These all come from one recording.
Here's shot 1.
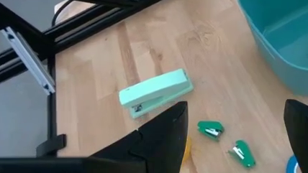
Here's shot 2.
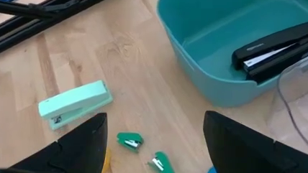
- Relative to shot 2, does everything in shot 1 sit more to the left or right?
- Right.
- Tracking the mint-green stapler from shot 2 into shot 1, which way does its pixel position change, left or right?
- Right.
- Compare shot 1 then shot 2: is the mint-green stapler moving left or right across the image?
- Left.
